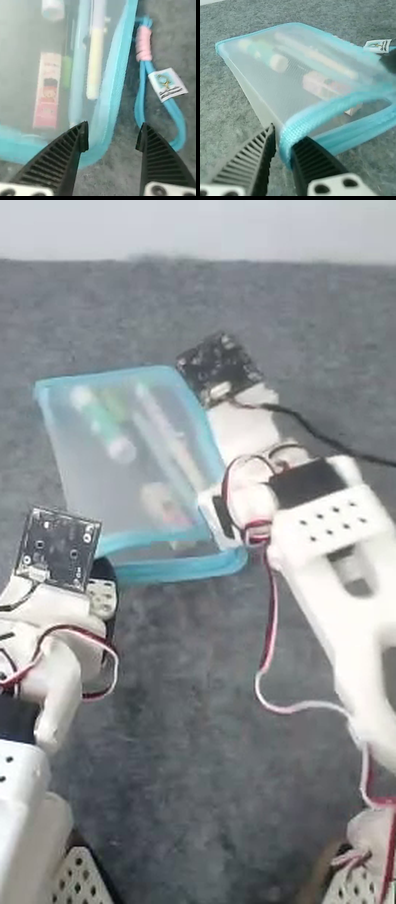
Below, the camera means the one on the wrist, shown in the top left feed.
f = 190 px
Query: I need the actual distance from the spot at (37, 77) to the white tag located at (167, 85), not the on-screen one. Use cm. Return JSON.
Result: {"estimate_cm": 13}
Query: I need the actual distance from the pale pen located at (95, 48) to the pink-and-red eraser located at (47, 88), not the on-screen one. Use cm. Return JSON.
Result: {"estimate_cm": 6}
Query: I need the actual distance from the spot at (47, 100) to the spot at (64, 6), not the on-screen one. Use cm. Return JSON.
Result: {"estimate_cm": 9}
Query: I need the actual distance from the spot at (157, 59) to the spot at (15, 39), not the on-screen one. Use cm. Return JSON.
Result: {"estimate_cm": 14}
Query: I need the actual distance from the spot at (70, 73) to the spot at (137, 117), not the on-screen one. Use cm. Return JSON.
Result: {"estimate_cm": 8}
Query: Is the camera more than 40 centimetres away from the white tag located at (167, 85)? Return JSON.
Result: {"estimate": false}
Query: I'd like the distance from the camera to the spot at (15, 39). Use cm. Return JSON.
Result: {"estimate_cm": 19}
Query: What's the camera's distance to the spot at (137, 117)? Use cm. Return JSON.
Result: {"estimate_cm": 19}
